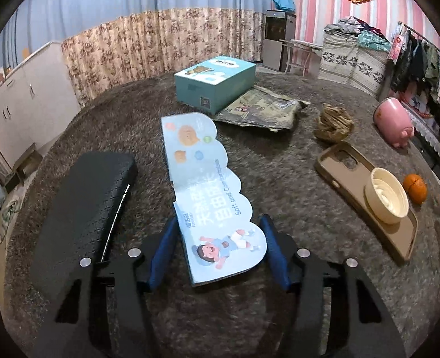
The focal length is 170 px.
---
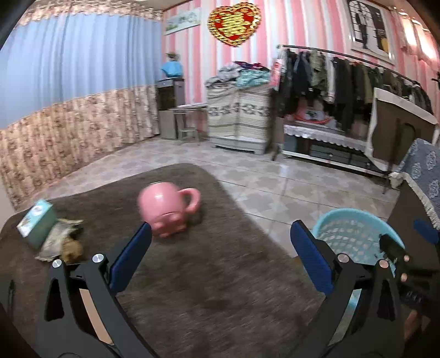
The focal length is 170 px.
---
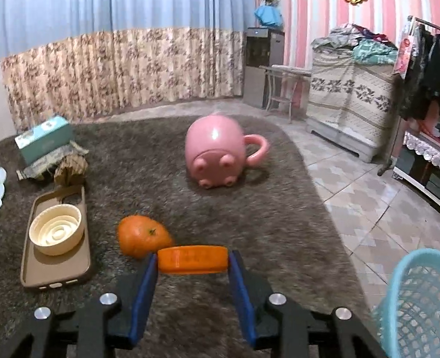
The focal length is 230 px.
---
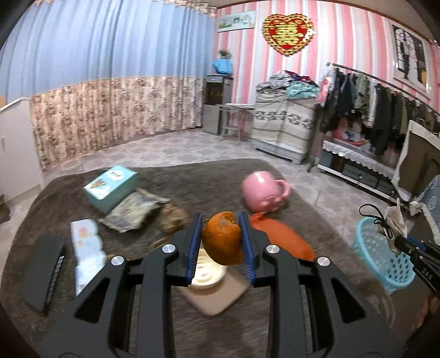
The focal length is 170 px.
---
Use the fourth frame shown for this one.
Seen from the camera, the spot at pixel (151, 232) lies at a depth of 10.6 inches.
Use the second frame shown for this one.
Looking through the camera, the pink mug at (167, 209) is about 9.6 inches away.
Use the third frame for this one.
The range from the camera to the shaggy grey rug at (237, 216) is 9.0 inches.
